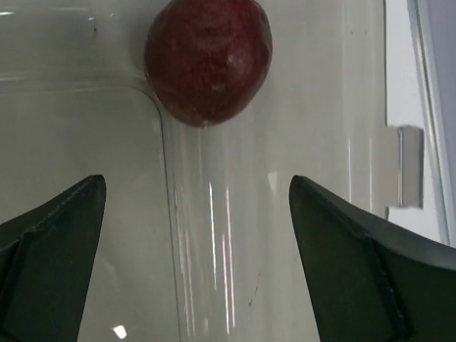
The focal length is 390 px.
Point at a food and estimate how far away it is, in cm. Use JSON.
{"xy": [208, 53], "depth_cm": 15.6}
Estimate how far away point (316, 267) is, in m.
0.12
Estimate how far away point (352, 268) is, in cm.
9.0
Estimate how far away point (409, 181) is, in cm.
30.2
